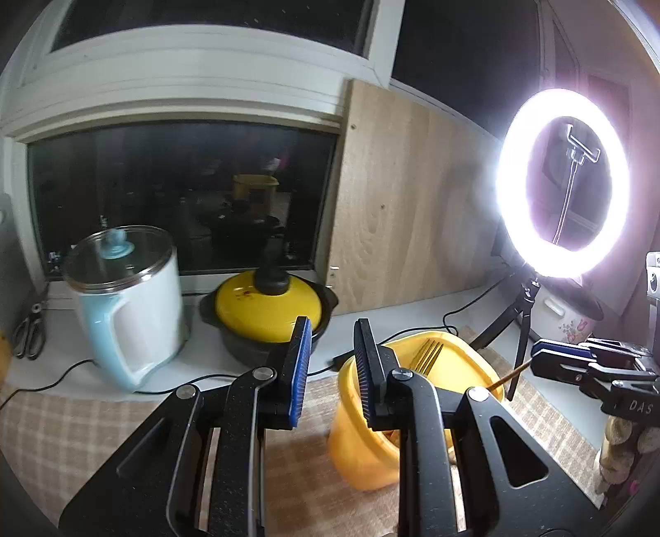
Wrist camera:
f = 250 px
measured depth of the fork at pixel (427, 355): 24 centimeters
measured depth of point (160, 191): 35 centimeters
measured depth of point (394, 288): 52 centimeters
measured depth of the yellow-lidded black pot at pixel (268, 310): 30 centimeters
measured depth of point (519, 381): 35 centimeters
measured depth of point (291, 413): 7 centimeters
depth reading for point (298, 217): 50 centimeters
